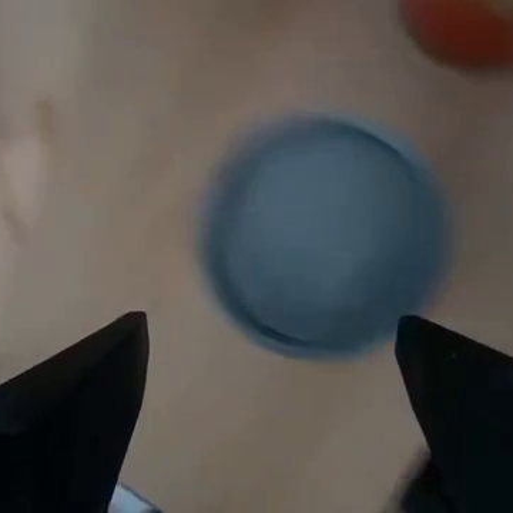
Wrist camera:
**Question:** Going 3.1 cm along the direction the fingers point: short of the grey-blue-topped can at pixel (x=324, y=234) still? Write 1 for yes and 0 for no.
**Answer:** 1

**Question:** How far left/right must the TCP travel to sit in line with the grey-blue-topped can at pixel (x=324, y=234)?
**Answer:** 2.2 cm right

